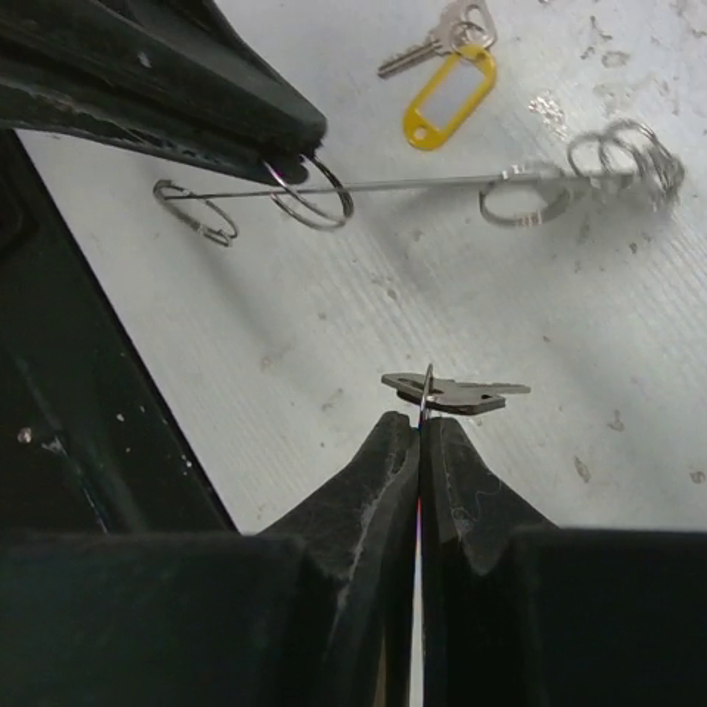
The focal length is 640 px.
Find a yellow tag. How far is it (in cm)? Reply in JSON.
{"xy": [429, 136], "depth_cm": 27.7}
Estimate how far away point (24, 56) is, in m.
0.10
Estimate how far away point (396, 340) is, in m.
0.28
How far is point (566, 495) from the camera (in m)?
0.27
